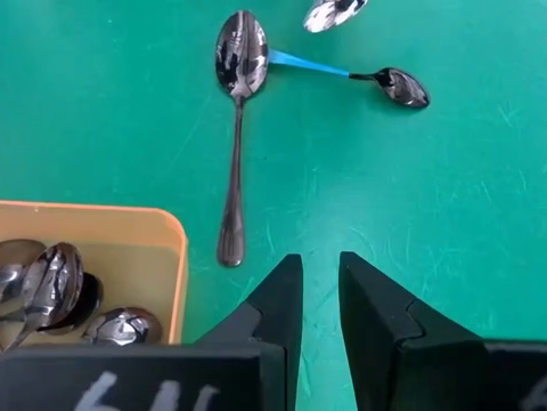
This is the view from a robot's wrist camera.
Does the spot at (394, 211) or the spot at (421, 381) sit farther from the camera?
Answer:
My answer is the spot at (394, 211).
Does the spot at (463, 262) or the spot at (468, 19) sit farther from the camera?
Answer:
My answer is the spot at (468, 19).
Does the spot at (392, 349) or the spot at (438, 53) sit farther from the camera?
Answer:
My answer is the spot at (438, 53).
